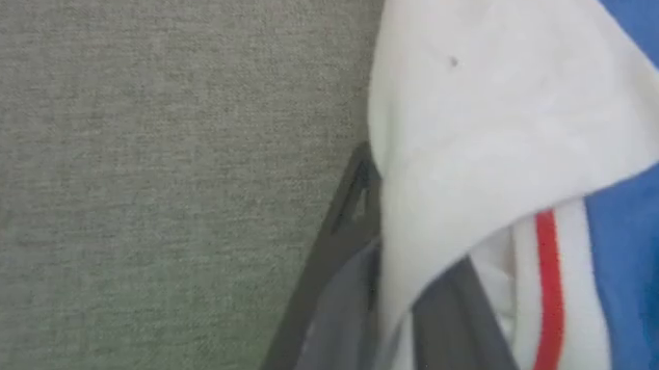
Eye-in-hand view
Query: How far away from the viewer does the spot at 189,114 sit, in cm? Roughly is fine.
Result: 14
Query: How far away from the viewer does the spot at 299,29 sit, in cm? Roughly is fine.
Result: 15
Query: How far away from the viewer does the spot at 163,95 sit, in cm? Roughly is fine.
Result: 14
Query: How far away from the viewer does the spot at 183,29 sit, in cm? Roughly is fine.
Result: 15
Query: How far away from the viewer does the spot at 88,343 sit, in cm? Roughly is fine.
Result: 12
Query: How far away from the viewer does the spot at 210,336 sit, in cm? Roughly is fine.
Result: 12
